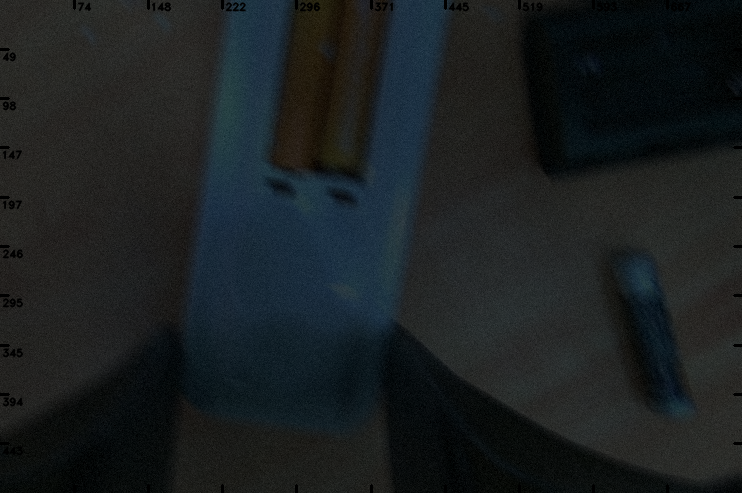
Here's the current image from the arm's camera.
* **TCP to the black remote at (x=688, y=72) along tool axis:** 4.7 cm
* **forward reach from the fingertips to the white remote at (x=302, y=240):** 1.0 cm
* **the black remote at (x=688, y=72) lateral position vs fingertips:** right 9.8 cm
